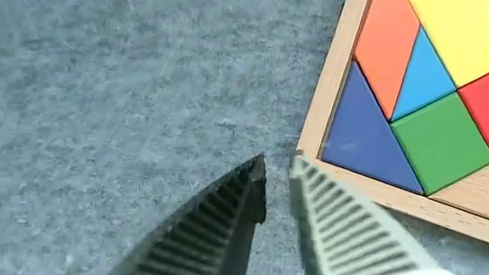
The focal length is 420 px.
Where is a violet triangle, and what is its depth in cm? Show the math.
Position in the image: (368, 135)
Opposite edges: (326, 160), (389, 127)
Size in the image = sqrt((389 - 326)^2 + (160 - 127)^2) = 71 px
Physical size ≈ 3.3 cm
Distance from the camera = focal length * physical size / size in the image = 420 * 3.3 / 71 = 19.5 cm
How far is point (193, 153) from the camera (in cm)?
19.3
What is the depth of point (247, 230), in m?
0.112
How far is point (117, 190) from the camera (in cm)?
18.8
